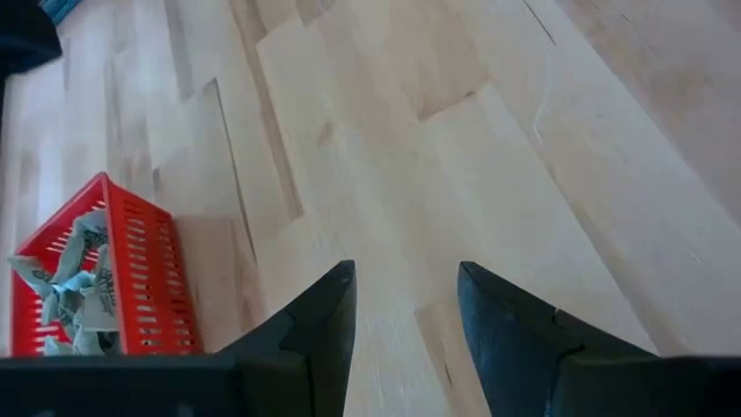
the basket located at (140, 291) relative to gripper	Left by 15 cm, down by 6 cm, forward by 9 cm.
